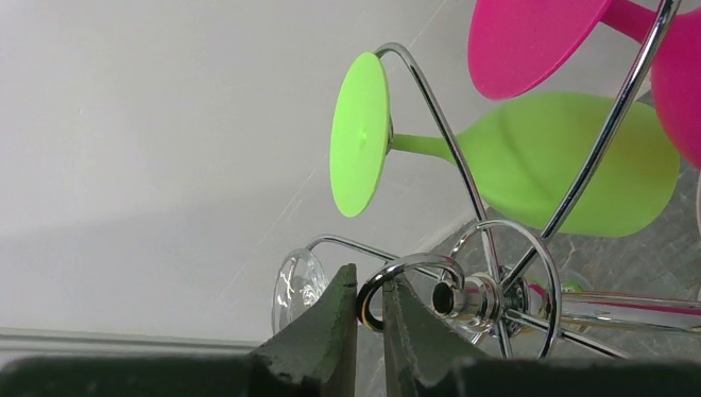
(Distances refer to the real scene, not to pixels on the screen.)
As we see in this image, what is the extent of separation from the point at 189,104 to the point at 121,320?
51.9 cm

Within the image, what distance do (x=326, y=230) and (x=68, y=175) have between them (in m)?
0.308

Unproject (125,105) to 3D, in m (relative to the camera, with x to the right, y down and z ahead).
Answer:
(-0.206, -0.085, 0.435)

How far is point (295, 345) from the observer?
3.22 inches

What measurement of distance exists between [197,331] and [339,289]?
2.757ft

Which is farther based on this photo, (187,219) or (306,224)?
(306,224)

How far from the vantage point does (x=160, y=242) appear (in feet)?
2.021

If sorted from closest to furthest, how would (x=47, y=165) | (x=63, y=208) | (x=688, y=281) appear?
(x=688, y=281)
(x=47, y=165)
(x=63, y=208)

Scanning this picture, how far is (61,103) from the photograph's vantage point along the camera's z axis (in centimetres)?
42.6

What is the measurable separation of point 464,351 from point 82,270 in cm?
69.8

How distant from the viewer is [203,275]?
70.3 centimetres

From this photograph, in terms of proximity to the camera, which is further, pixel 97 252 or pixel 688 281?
pixel 97 252

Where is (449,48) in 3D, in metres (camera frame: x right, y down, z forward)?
(0.090, -0.136, 0.417)

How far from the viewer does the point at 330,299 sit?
11.0 centimetres

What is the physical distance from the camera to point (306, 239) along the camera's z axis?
651 millimetres

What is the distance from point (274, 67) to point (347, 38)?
70 mm

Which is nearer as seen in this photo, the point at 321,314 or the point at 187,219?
the point at 321,314

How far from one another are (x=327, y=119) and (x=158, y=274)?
0.384 m

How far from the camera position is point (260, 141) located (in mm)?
487

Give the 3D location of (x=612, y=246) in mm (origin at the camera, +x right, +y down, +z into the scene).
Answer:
(262, 48, 441)

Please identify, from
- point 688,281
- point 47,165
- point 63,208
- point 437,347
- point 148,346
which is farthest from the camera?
point 148,346

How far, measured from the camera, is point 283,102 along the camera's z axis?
448 millimetres

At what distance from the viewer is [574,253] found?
47.8 centimetres
